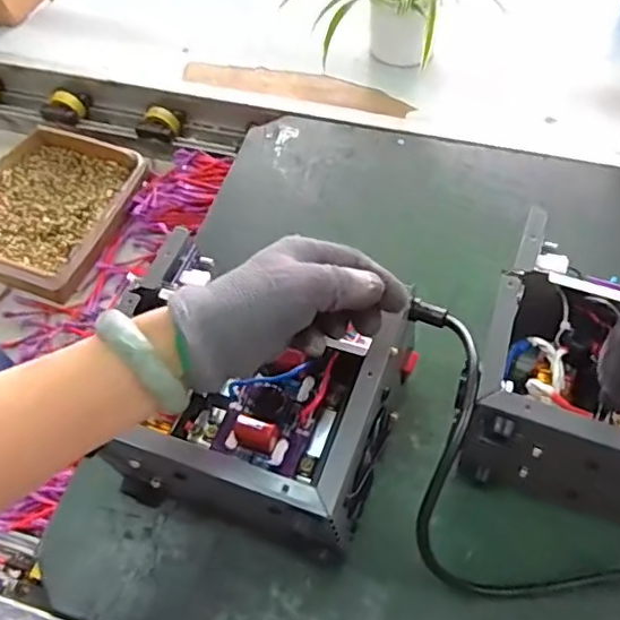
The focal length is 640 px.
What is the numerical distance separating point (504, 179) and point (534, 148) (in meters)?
0.076

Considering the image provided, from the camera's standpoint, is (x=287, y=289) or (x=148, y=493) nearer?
(x=287, y=289)

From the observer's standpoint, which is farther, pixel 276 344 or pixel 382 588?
pixel 382 588

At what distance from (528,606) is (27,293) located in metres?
0.657

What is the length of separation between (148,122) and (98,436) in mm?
614

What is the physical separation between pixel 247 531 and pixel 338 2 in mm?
622

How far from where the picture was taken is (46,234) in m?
0.820

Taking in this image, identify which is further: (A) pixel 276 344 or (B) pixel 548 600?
(B) pixel 548 600

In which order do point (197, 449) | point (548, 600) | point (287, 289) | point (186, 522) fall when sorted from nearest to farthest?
1. point (287, 289)
2. point (197, 449)
3. point (548, 600)
4. point (186, 522)

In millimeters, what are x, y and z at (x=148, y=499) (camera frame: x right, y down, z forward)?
(-139, 165, 574)

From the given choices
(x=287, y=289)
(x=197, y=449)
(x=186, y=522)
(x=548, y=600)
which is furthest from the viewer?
(x=186, y=522)

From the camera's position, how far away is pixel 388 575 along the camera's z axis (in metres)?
0.520

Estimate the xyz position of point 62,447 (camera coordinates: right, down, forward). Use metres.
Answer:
(-0.131, 0.073, 0.352)

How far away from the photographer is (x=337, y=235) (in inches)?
27.22

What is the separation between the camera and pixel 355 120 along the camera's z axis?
0.808m

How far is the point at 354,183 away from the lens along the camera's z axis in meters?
0.742

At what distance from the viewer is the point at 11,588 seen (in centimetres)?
58.5

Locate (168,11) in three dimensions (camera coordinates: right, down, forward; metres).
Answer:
(-0.211, -0.452, 0.966)

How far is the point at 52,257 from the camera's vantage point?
0.803 m

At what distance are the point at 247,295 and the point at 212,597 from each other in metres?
0.306

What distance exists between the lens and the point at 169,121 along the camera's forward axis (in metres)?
0.870

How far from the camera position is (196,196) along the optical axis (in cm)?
83.0

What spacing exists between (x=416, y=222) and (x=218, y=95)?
1.202 ft
